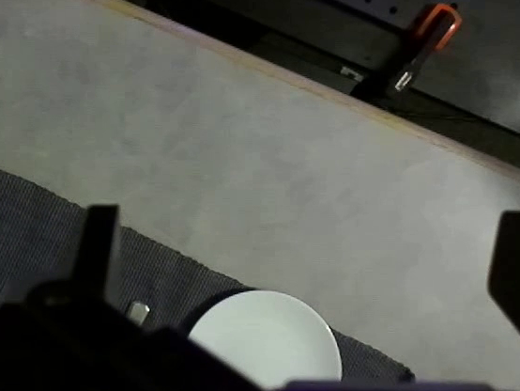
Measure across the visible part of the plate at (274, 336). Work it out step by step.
Actual size: about 12.6 cm
Edge pixels: (216, 300), (335, 380)
Apparent size = sqrt((335 - 216)^2 + (380 - 300)^2) = 143 px
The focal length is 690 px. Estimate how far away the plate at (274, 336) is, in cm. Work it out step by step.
Distance = focal length * actual size / apparent size = 690 * 12.6 / 143 = 60.8 cm
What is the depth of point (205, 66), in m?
0.604
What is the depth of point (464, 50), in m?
0.646
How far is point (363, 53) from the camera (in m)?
0.635
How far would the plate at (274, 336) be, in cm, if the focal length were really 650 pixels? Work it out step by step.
Distance = focal length * actual size / apparent size = 650 * 12.6 / 143 = 57.3 cm
